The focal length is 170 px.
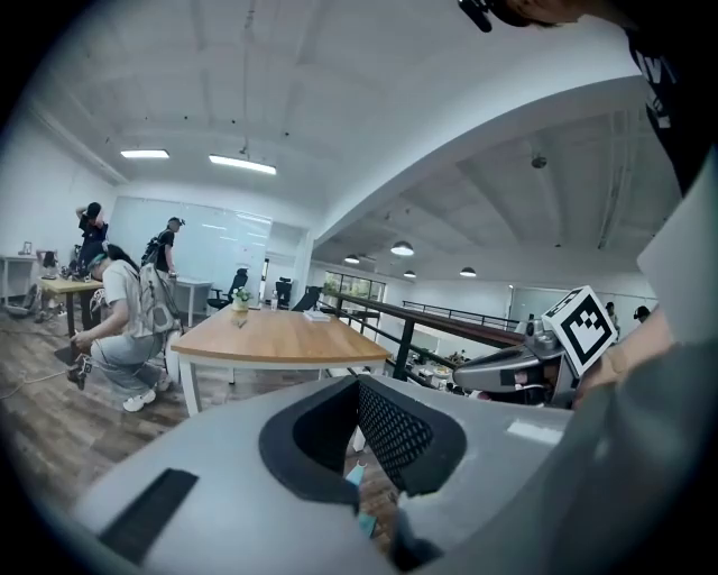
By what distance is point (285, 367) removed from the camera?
66.0cm

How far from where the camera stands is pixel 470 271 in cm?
500.9

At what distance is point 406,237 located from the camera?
612.8 centimetres

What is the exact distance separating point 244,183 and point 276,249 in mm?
2993

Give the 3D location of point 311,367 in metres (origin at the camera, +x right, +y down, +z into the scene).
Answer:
(-0.215, 0.353, 0.710)

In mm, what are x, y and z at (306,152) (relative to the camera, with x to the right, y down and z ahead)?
(-1056, -2784, 2806)

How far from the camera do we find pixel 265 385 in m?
1.422

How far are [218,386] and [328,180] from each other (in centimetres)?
440.0

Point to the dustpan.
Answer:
(355, 476)

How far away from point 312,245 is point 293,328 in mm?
3322

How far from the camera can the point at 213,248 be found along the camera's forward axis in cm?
296.2

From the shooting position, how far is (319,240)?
158.57 inches

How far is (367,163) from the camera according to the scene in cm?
203.6

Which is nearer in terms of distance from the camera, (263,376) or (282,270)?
(263,376)

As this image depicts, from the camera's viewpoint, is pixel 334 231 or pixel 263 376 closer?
pixel 263 376

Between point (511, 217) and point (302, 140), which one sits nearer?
point (302, 140)

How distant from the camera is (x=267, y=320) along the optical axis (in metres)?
1.108

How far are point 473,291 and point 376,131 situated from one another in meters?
6.359
